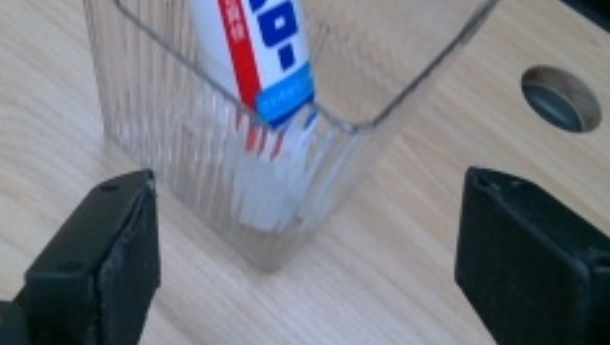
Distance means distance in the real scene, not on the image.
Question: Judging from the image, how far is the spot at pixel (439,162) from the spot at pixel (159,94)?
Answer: About 0.153 meters.

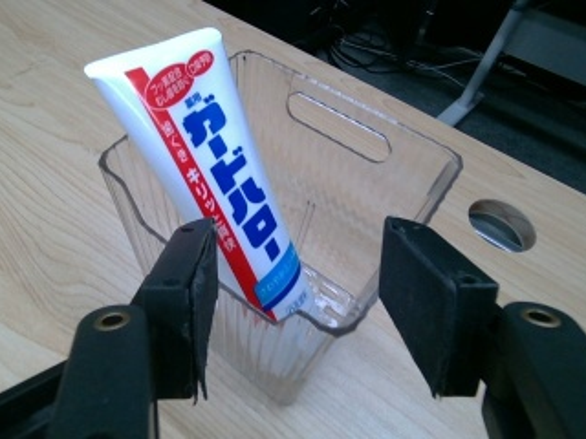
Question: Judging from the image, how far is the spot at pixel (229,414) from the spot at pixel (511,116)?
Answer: About 1.749 meters.

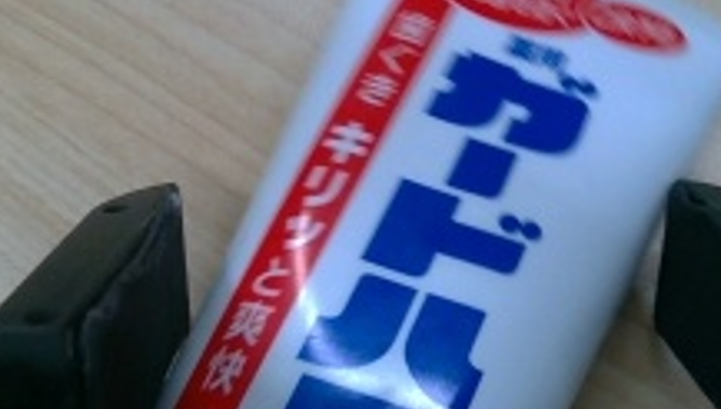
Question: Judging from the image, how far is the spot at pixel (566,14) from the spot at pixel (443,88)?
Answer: About 0.022 meters.

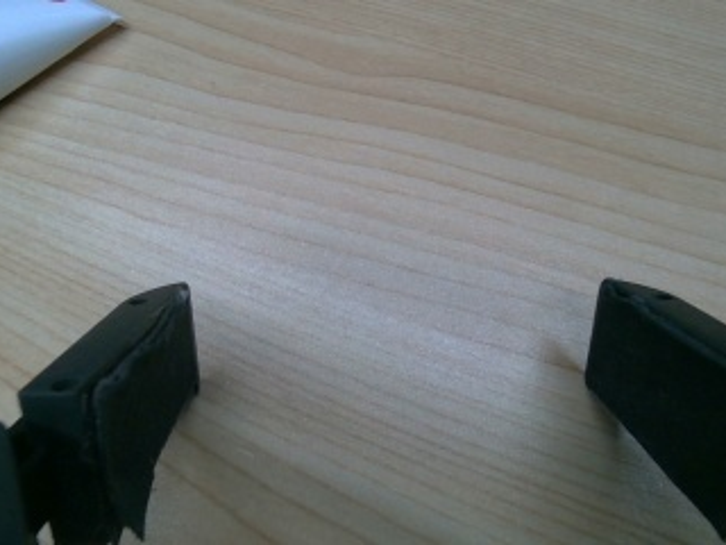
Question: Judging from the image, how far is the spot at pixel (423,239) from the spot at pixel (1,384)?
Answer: About 0.097 meters.

